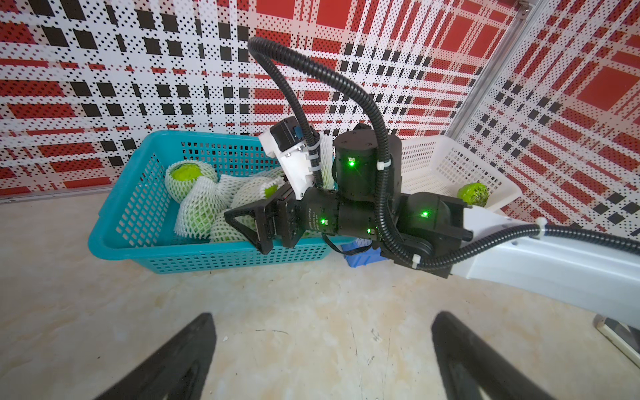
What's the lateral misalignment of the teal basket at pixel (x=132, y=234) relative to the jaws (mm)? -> 272 millimetres left.
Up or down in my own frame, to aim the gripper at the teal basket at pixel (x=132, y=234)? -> Down.
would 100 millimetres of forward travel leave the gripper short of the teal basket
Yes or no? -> Yes.
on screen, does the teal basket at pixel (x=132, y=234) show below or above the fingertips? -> Above.
